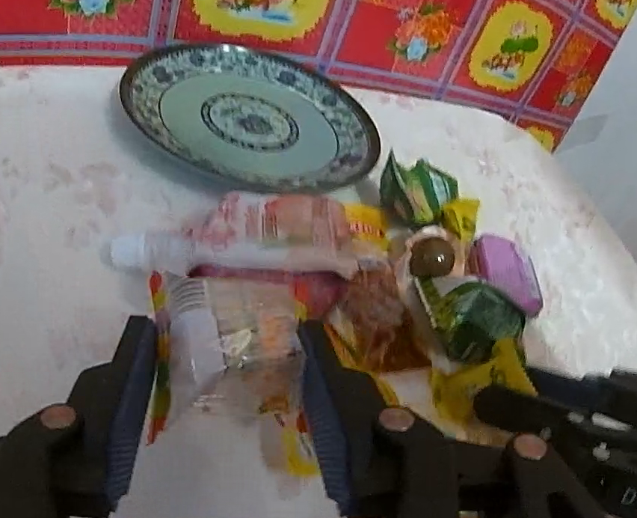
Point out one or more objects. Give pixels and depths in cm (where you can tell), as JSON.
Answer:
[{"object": "clear packet", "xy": [232, 346]}, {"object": "plate", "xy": [248, 129], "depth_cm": 28.7}]

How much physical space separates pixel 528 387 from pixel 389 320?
0.077m

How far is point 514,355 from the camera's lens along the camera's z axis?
0.203m

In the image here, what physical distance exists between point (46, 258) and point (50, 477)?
0.146m

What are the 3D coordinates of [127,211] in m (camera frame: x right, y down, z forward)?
(-0.094, -0.023, 0.212)

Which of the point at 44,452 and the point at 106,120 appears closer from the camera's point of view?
the point at 44,452

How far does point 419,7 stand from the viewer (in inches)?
14.54

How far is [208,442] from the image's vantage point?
15.8 cm

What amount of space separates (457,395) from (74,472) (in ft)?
0.582

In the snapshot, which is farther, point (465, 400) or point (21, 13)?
point (21, 13)

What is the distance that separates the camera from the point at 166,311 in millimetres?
115

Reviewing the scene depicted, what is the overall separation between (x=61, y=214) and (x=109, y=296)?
2.11 inches

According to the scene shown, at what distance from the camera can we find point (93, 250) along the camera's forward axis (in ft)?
0.621

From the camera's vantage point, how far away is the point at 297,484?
0.160m

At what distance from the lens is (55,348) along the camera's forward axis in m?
0.154

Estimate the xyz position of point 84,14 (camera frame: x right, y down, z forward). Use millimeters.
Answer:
(-168, -181, 271)

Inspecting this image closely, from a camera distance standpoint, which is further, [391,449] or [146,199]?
[146,199]

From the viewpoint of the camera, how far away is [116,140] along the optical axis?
0.789ft
